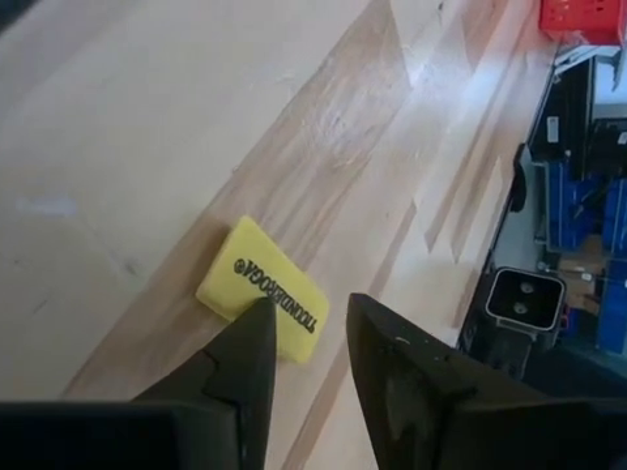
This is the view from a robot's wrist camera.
What's the z-distance of the surface at (153,388) from the camera, in inches? No need to be exact.
2 in
What's the range from the camera to the surface at (226,440), in inches? No need to be exact.
2 in
How far is the surface at (166,393) from where the picture was taken, in inches? No need to be exact.
2 in
Is the separation between the surface at (362,357) and the camera under 2.6 in? Write 1 for yes and 0 for no.
0
Does the surface at (192,362) appear closer to the camera than the surface at (94,426) in this picture? Write 1 for yes and 0 for no.
0
Quick check: how far is the surface at (362,357) from the surface at (166,393), in inches? No need to be exact.
2 in
